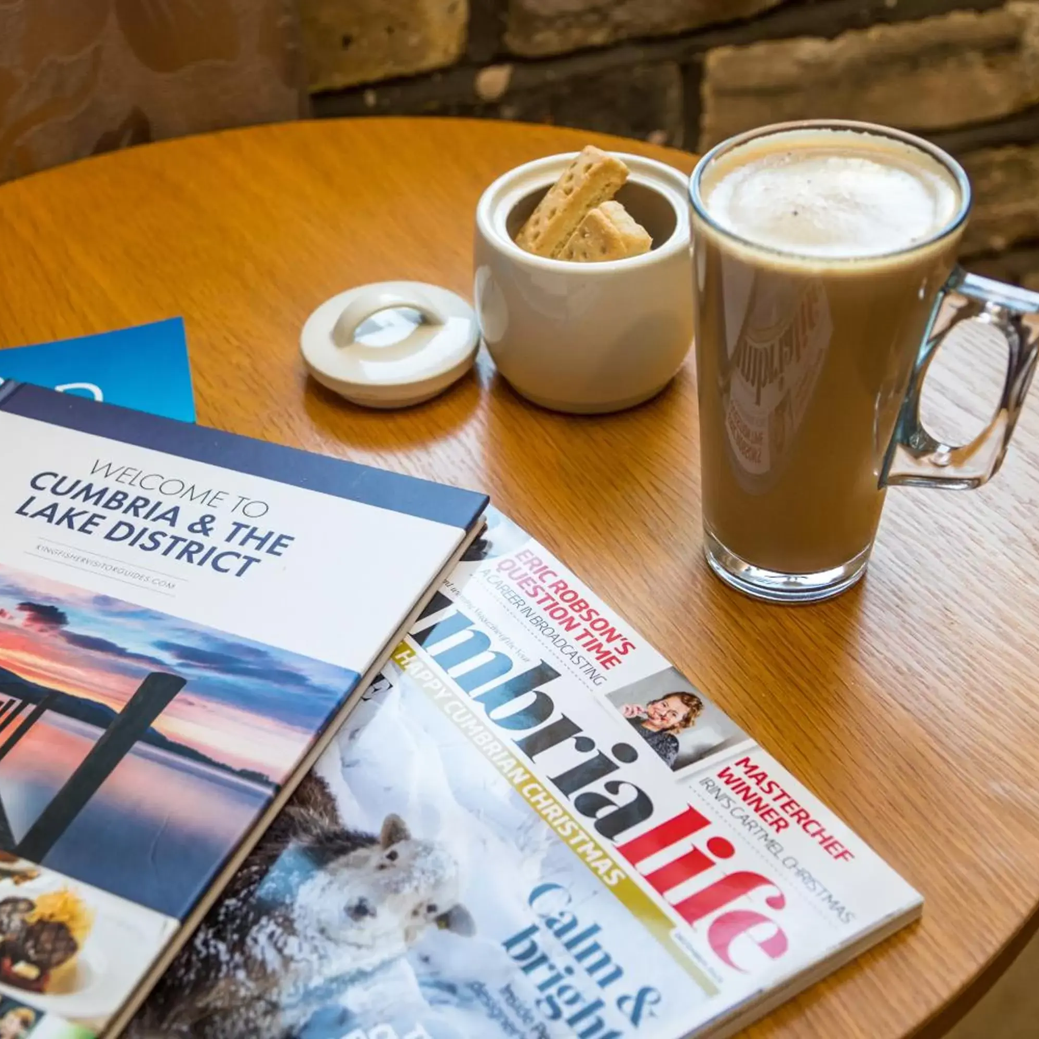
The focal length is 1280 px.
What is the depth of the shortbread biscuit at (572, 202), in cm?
58.7
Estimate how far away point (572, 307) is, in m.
0.59
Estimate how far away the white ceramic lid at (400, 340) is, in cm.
64.8
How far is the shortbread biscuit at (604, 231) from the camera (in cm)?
57.8
